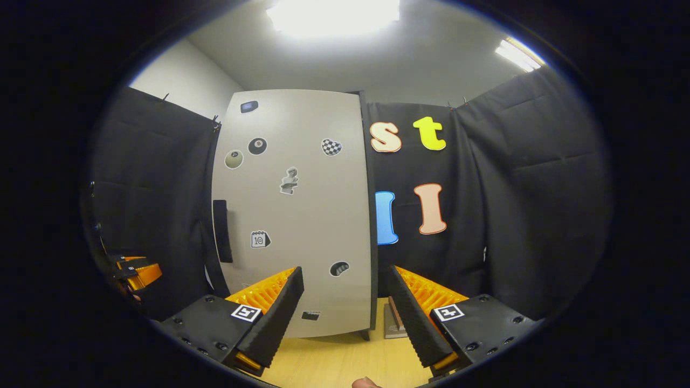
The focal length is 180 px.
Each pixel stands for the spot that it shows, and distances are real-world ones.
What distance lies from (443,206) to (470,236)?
0.251m

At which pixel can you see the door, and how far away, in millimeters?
(294, 215), 360 millimeters

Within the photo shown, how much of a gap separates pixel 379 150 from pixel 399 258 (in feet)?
2.179

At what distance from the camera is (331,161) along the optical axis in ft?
1.260

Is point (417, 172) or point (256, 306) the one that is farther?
point (417, 172)

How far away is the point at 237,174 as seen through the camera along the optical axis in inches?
12.87

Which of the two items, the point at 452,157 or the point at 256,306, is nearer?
the point at 256,306

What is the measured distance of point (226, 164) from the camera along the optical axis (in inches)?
12.54

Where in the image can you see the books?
(389, 319)

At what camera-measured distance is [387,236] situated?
2.695 feet

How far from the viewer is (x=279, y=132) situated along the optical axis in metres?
0.357

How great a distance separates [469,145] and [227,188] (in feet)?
3.796

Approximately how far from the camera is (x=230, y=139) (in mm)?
322

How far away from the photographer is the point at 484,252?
652mm

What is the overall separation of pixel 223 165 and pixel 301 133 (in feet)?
0.666

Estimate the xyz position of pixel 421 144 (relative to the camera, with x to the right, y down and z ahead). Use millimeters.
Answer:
(439, -358, 895)

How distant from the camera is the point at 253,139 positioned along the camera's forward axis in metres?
0.339

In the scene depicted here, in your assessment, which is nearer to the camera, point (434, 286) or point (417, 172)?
point (434, 286)

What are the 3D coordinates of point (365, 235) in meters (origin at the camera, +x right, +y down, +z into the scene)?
(0.044, 0.098, 0.391)
